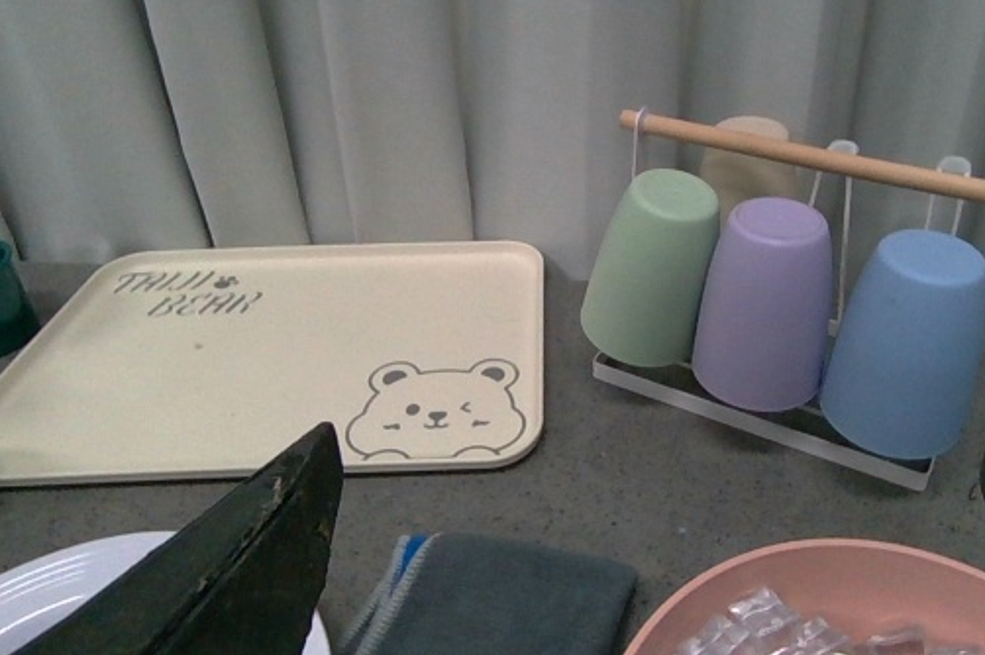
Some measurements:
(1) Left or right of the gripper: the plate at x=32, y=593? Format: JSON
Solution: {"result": "left"}
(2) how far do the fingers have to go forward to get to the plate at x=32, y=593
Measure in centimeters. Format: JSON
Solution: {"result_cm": 17.1}
